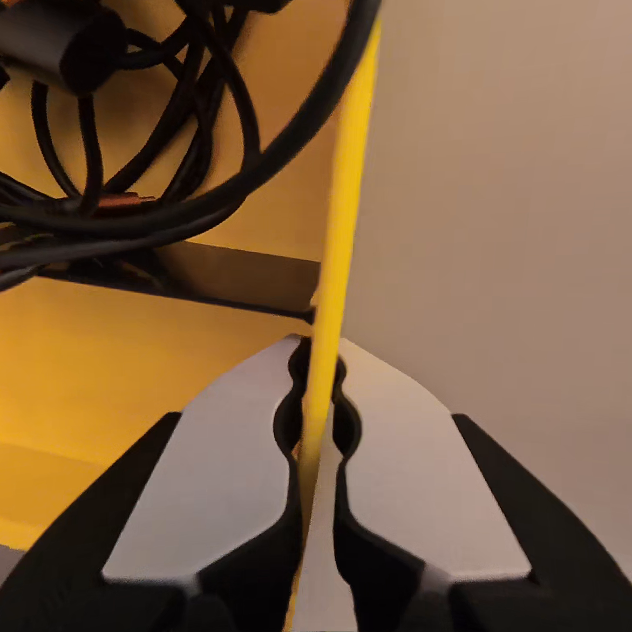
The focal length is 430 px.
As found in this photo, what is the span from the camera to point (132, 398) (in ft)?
0.712

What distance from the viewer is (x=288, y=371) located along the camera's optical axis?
11.0cm

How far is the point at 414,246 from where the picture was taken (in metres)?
0.181

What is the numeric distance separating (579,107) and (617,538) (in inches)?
7.52

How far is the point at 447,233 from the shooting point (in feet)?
0.582

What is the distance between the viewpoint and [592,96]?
158 millimetres

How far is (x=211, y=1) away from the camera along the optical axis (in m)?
0.103

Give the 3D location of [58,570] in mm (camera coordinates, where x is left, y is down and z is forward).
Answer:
(38, 38, 61)

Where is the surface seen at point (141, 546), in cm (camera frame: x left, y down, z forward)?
(2.7, 3.7, 6.4)

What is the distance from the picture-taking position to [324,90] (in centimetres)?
8.7

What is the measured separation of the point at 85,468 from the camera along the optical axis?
227 millimetres

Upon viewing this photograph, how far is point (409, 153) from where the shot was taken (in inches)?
6.80

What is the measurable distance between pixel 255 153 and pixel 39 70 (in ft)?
0.223

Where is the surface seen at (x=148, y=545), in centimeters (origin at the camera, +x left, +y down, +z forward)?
(2.6, 3.7, 6.5)
